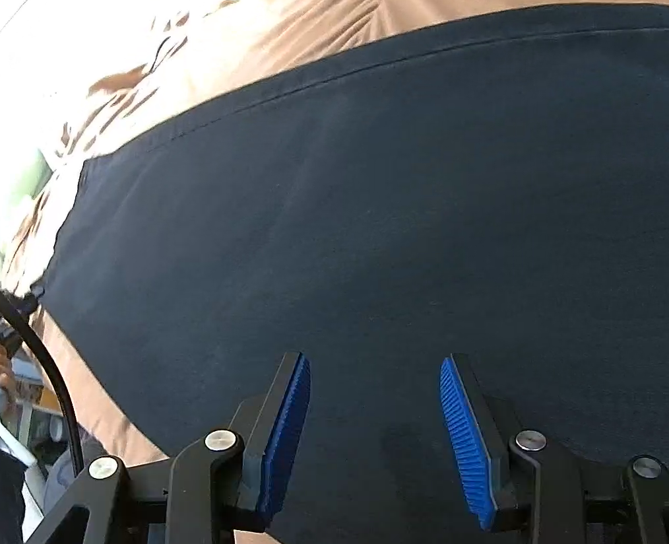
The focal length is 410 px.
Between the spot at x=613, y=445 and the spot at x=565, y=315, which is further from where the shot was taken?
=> spot at x=565, y=315
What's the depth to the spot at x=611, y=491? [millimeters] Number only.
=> 61
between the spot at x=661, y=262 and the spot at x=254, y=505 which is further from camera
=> spot at x=661, y=262
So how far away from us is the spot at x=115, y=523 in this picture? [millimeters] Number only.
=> 57
